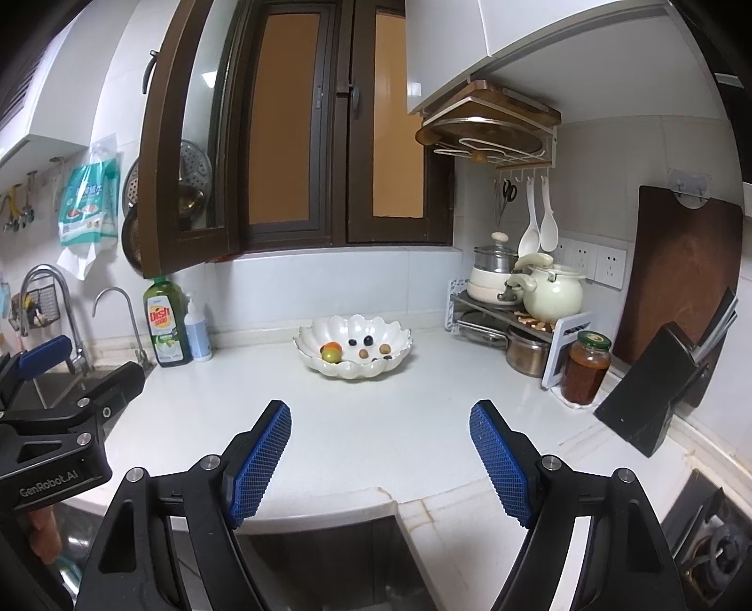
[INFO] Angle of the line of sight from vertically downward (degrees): 73
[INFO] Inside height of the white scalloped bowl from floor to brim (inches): 2
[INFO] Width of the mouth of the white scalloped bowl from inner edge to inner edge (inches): 11
